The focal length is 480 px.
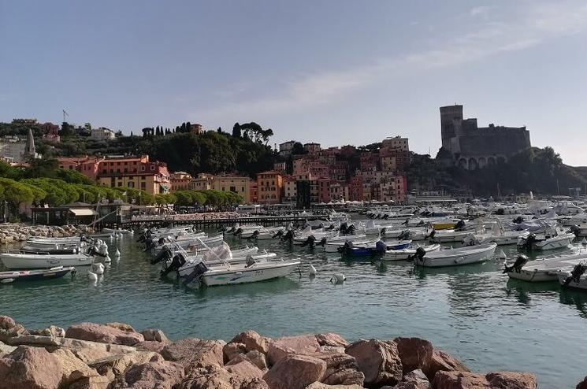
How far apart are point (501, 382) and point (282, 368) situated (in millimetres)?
3583

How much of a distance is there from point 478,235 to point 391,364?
35585 mm

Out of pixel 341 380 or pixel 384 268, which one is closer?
pixel 341 380

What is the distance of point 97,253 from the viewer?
35531mm

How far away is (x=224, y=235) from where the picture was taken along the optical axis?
197 feet

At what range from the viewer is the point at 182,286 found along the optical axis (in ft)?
82.9

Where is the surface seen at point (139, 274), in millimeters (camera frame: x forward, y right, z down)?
(29922, -9665, 5031)

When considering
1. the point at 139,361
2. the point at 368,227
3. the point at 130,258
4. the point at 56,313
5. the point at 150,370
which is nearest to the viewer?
the point at 150,370

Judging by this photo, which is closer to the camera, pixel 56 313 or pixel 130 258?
pixel 56 313

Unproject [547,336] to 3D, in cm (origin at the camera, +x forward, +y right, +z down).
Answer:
(1505, 803, 450)

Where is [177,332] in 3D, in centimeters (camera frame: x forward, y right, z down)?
(1647, -401, 479)

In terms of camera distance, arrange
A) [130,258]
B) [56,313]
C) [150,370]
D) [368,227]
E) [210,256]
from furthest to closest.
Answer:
1. [368,227]
2. [130,258]
3. [210,256]
4. [56,313]
5. [150,370]

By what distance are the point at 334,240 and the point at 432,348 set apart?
103 ft

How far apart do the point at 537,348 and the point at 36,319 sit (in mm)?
17864

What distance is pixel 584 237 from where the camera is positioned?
45.3 m

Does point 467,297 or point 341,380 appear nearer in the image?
point 341,380

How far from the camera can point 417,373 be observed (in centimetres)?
840

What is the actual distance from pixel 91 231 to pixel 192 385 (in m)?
62.1

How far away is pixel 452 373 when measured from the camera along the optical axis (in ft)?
26.2

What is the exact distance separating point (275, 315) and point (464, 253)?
1668 cm

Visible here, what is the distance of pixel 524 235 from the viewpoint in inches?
1565

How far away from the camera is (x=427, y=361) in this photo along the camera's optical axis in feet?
30.5

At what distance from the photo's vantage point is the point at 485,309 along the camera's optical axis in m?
18.8
